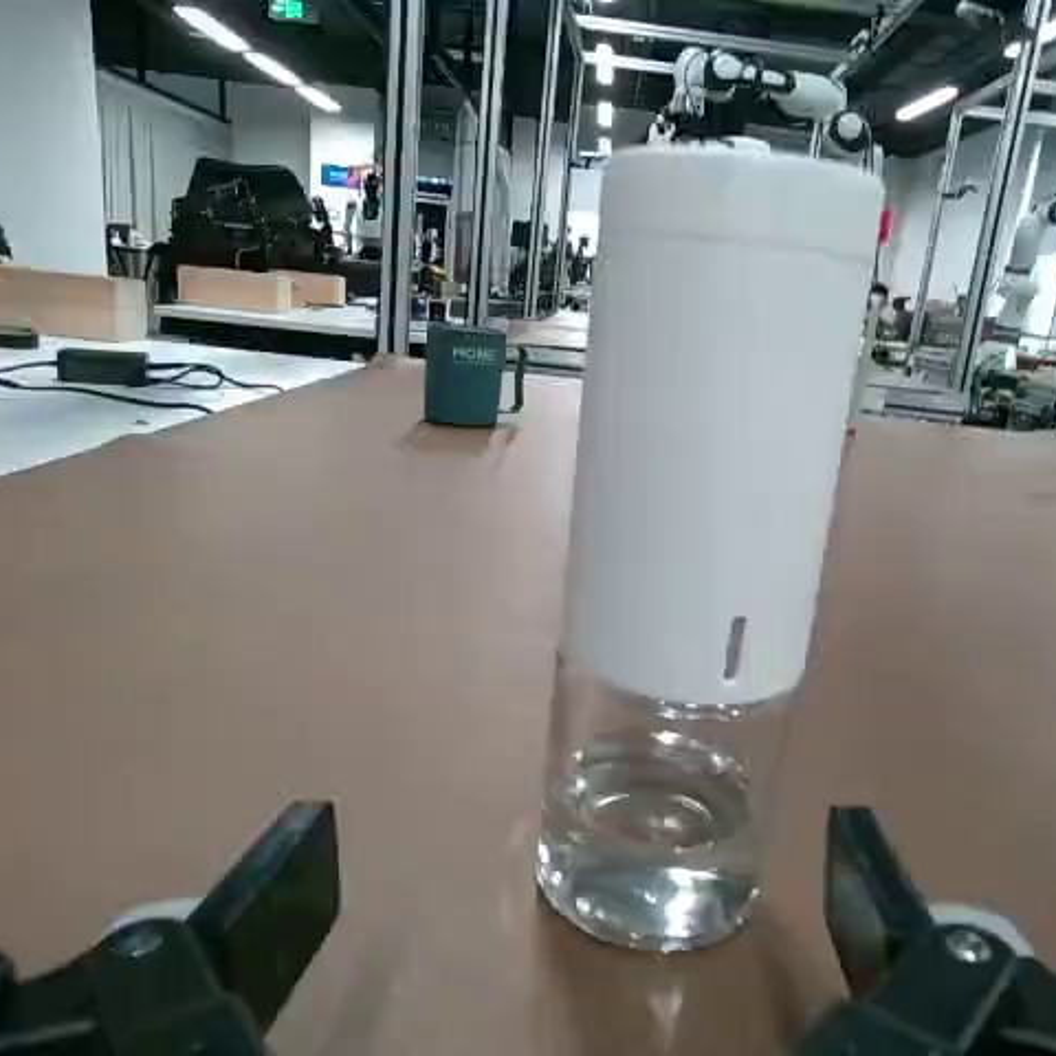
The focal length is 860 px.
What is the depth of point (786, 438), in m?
0.18
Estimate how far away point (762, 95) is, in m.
2.40
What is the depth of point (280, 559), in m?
0.45
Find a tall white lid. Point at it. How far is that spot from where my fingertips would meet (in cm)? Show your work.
Where the fingertips would meet: at (587, 817), depth ~ 15.6 cm
Tall white lid: at (718, 416), depth ~ 17.3 cm
Forward = object depth - fingertip depth = 17.3 - 15.6 = 1.7 cm
Right of the fingertips ~ 2.6 cm
Down from the fingertips ~ -7.6 cm
Straight-line distance = sqrt(forward**2 + right**2 + down**2) = sqrt(1.7**2 + 2.6**2 + (-7.6)**2) = 8.2 cm
